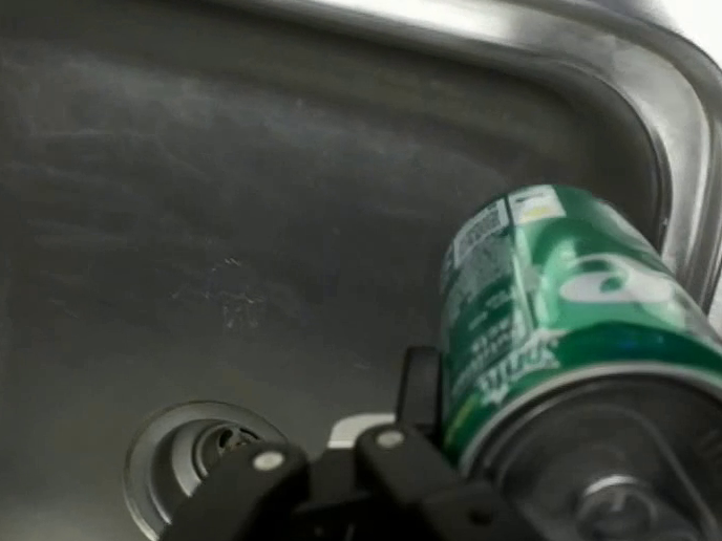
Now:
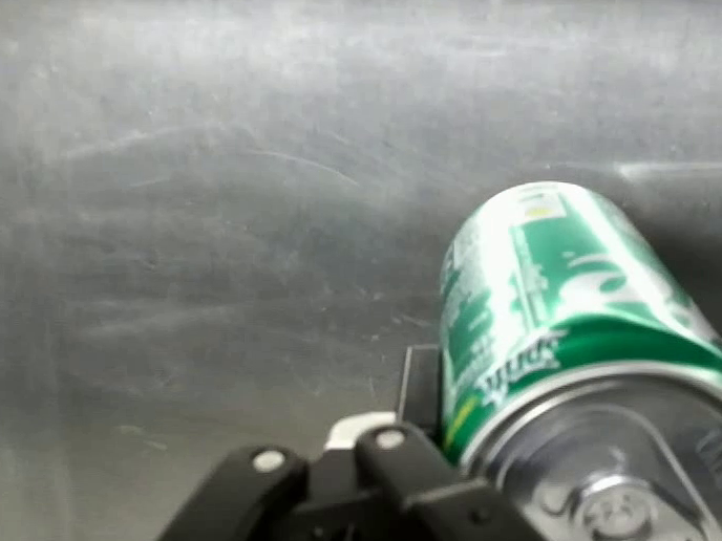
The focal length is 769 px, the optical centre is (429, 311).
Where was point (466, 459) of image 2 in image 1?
moved
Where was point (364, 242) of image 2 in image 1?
[209, 203]
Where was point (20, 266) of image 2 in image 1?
[1, 181]
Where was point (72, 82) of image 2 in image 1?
[53, 84]
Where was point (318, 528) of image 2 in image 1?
on the gripper
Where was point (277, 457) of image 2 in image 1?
on the gripper
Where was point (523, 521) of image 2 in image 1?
on the gripper
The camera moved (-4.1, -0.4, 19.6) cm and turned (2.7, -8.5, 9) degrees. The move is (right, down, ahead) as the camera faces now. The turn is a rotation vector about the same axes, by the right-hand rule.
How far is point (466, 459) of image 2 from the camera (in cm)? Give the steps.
Match in image 1: it moved, so can't triangulate
Estimated depth ≈ 12.6 cm
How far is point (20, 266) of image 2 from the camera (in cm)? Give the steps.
Match in image 1: (1, 181)
Lens distortion: small
Without the rotation = (1, 181) rotated by (-2.7, 8.5, -9) degrees = (130, 280)
Disparity in x = 130 − 20 = 110 px
Pixels from centre = 130 − 429 = -299 px
Depth = (focal length × move right − pixels from centre × move ahead) / disparity = (769 × (-4.1) − (-299) × 19.6) / 110 = (-3152.9 − (-5860.4)) / 110 = 2707.5 / 110 = 24.6 cm
